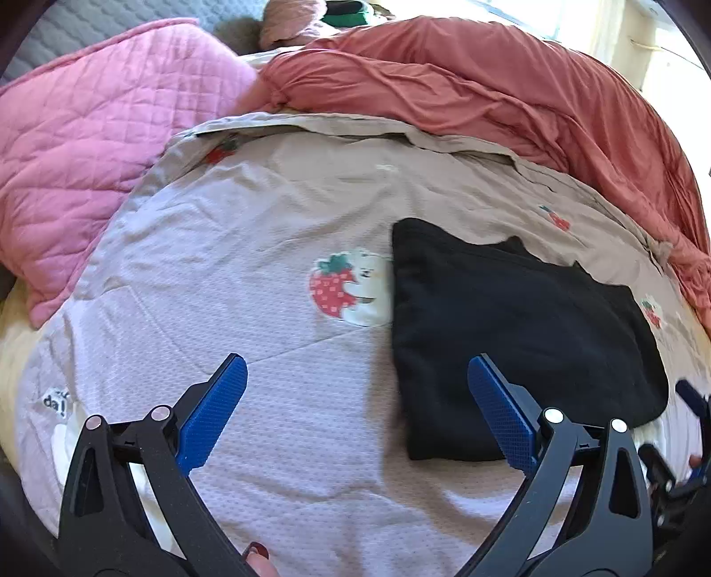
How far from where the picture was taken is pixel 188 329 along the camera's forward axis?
7.89 inches

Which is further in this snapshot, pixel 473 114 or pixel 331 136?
pixel 473 114

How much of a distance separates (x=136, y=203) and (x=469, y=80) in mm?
654

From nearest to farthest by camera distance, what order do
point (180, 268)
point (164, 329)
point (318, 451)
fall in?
point (318, 451) → point (164, 329) → point (180, 268)

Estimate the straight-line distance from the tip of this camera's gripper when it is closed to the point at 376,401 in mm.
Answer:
78

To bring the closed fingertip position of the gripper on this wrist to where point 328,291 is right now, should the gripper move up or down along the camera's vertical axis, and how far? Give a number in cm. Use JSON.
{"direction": "up", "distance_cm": 2.7}

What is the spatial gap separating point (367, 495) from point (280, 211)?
0.29 m

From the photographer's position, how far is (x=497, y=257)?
270 millimetres

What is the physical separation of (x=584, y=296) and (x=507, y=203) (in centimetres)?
18.8

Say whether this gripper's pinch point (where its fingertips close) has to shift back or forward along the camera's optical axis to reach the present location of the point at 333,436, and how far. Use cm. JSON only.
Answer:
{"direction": "forward", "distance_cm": 3.5}

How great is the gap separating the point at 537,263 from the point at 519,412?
0.910 feet

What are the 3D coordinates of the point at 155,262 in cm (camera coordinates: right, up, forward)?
(-21.0, 2.2, 23.3)

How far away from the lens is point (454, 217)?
0.33 m

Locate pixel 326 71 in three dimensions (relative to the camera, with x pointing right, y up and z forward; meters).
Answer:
(-0.059, 0.444, 0.445)

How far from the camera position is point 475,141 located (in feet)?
1.44

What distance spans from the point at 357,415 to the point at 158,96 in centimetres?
56.7

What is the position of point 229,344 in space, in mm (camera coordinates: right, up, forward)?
(-101, -49, 200)

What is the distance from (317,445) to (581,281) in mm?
364

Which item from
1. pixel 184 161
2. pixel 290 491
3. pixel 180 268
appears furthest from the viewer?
pixel 184 161

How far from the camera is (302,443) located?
6.25 inches

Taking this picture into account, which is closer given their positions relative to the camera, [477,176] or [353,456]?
[353,456]

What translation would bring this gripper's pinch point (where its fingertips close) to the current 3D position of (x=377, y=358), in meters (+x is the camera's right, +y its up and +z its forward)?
(0.018, -0.025, 0.080)

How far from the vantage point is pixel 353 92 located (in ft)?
1.45

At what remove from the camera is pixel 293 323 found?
8.73 inches

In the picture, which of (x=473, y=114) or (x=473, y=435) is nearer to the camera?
(x=473, y=435)

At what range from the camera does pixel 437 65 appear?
43.5 cm

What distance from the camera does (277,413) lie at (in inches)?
6.74
